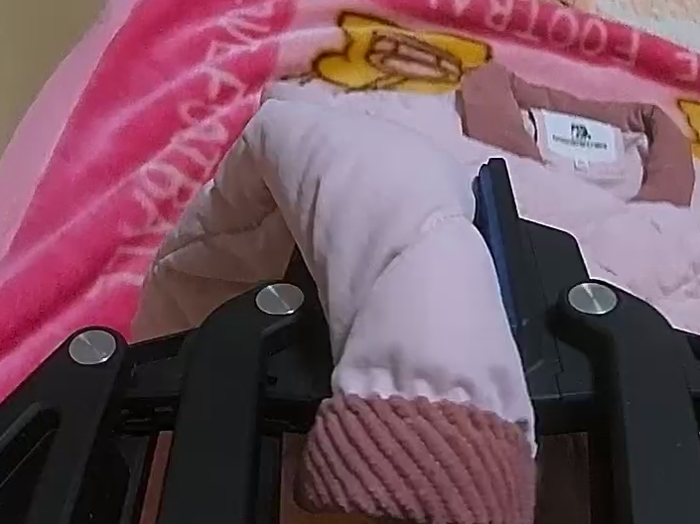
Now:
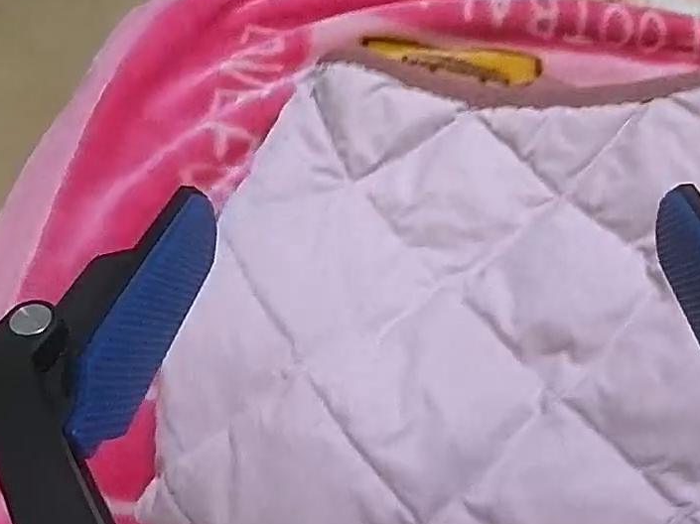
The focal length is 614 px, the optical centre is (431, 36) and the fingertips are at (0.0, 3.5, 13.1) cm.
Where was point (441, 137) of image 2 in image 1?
[398, 108]
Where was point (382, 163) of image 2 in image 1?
[350, 115]
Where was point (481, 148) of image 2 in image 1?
[431, 122]
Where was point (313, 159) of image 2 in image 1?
[290, 113]
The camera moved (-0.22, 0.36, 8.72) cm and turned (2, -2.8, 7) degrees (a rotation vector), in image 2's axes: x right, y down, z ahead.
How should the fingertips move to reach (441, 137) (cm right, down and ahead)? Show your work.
Match in image 1: (398, 108)
Lens distortion: too large to triangulate
Depth by eye ≈ 31.6 cm
Right of the camera = (x − centre x) × depth ÷ focal length = (441 − 431) × 31.6 ÷ 614 = 0.5 cm
Down from the camera = (y − centre y) × depth ÷ focal length = (137 − 36) × 31.6 ÷ 614 = 5.2 cm
From the fingertips = (right, down, depth) − fingertips = (0.5, 5.2, 31.6) − (0.0, 3.5, 13.1) = (0.5, 1.7, 18.5) cm
Is that point where the fingertips would close? no
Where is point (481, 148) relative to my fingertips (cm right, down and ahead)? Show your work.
Match in image 1: (431, 122)
Lens distortion: small
Corrected for the turn = (431, 122) rotated by (-2, 2.8, -7) degrees = (473, 142)
Parallax in x = 473 − 481 = -8 px, too small to triangulate
Depth by eye ≈ 31.6 cm
Right of the camera = (x − centre x) × depth ÷ focal length = (481 − 431) × 31.6 ÷ 614 = 2.6 cm
Down from the camera = (y − centre y) × depth ÷ focal length = (148 − 36) × 31.6 ÷ 614 = 5.8 cm
From the fingertips = (right, down, depth) − fingertips = (2.6, 5.8, 31.6) − (0.0, 3.5, 13.1) = (2.6, 2.3, 18.5) cm
Is that point where the fingertips would close? no
